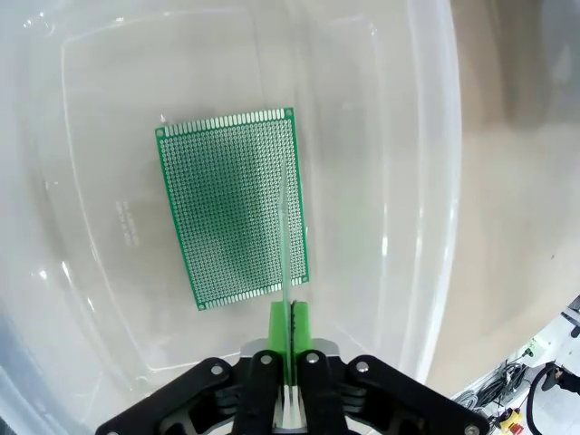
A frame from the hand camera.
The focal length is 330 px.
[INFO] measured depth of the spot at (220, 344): 9 inches
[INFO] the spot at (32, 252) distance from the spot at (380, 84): 10 inches
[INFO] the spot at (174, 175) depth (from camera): 7 inches
